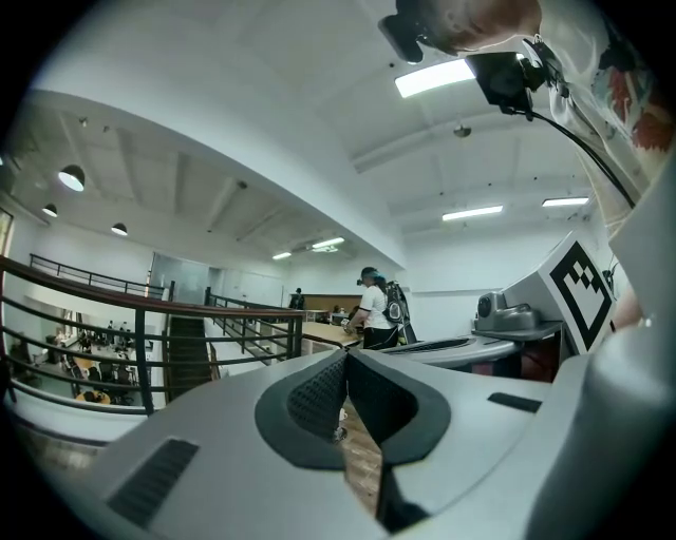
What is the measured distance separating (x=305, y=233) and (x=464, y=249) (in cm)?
483.7

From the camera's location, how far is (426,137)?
1856mm

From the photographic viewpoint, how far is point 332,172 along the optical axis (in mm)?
2044

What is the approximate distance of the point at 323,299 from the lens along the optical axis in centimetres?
614.3

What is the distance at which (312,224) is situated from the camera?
4.649 m

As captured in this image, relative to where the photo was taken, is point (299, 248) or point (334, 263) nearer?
point (299, 248)

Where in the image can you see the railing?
(137, 301)

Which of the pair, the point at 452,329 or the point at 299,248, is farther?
the point at 299,248

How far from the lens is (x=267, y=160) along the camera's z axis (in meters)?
1.260

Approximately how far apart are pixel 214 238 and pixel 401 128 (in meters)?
6.832

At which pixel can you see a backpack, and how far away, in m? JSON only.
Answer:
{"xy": [396, 305], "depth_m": 1.547}

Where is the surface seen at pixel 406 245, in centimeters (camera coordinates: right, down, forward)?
(188.9, -78.4, 471.5)

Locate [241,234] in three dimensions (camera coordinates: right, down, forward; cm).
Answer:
(-401.4, -140.5, 553.6)

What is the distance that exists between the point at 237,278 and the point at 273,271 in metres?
1.525

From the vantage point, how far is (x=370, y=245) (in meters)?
2.768

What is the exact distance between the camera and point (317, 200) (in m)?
1.768

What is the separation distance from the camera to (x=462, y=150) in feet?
6.321

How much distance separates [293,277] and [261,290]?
5.011 feet
